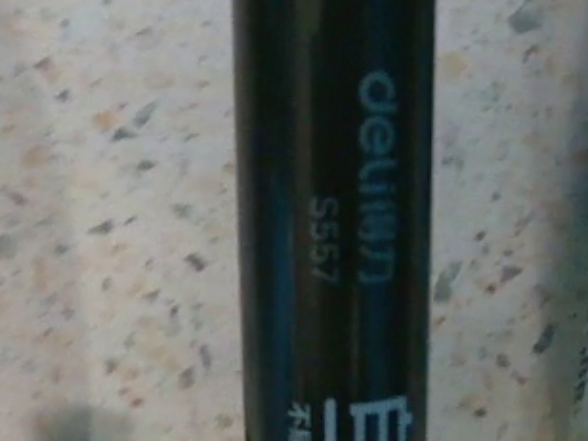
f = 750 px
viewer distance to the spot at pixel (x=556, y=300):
10.3 centimeters
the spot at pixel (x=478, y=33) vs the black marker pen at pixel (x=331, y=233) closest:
The black marker pen at pixel (x=331, y=233)
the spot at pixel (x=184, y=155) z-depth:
10.5 centimeters
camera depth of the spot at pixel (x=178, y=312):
10.6 centimeters
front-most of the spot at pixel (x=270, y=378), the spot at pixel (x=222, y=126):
The spot at pixel (x=270, y=378)
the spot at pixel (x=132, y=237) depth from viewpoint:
10.6 centimeters
